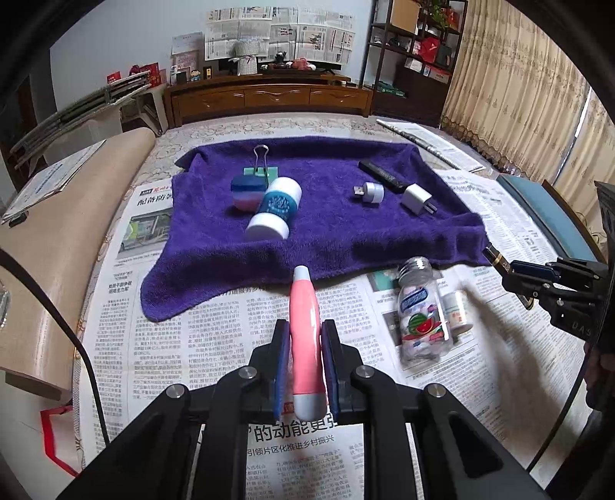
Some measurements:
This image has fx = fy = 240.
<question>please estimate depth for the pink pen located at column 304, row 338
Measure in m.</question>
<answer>0.1 m</answer>
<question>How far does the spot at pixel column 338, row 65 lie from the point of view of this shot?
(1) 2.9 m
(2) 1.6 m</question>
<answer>(2)</answer>
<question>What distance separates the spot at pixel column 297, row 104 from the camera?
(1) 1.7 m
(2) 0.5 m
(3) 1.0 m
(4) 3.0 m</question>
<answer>(1)</answer>
